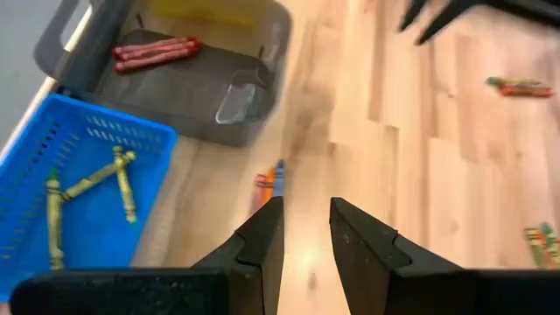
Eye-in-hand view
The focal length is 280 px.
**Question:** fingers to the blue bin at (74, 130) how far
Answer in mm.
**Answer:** 260 mm

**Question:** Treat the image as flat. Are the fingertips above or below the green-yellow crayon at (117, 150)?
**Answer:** Below

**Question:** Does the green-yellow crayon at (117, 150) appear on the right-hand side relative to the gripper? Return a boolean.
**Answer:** False

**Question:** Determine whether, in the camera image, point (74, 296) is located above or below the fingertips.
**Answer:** Below

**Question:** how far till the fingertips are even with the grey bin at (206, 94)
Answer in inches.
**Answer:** 9.2 in

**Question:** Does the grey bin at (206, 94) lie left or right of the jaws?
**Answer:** Left

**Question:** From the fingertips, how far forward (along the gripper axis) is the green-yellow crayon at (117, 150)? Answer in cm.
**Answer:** 16.4 cm

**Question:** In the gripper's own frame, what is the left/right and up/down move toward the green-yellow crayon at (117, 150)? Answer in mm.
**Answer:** Left 172 mm, down 29 mm

